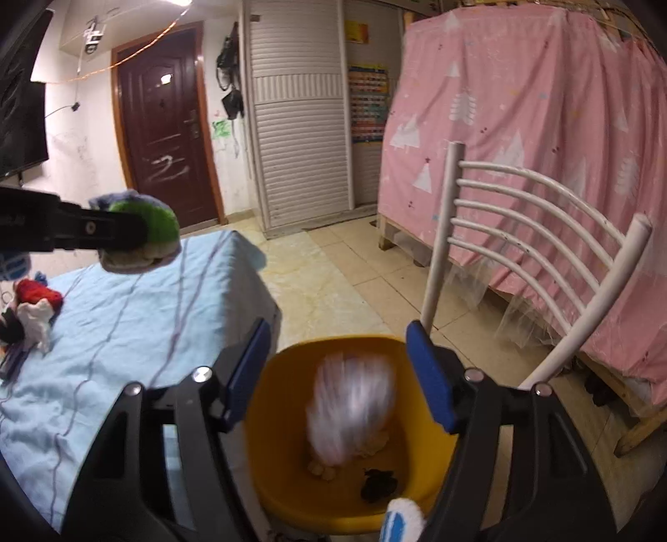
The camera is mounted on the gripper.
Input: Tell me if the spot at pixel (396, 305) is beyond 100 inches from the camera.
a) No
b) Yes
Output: a) No
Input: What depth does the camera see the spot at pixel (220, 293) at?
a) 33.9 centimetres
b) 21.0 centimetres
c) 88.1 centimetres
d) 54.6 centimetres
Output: b) 21.0 centimetres
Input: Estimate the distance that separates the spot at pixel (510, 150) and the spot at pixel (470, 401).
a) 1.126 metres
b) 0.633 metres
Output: a) 1.126 metres
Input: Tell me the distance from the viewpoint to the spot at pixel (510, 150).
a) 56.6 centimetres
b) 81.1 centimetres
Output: b) 81.1 centimetres
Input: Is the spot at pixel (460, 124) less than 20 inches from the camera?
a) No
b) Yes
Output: a) No
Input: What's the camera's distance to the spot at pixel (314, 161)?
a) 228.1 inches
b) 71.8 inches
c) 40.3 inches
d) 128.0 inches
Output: b) 71.8 inches
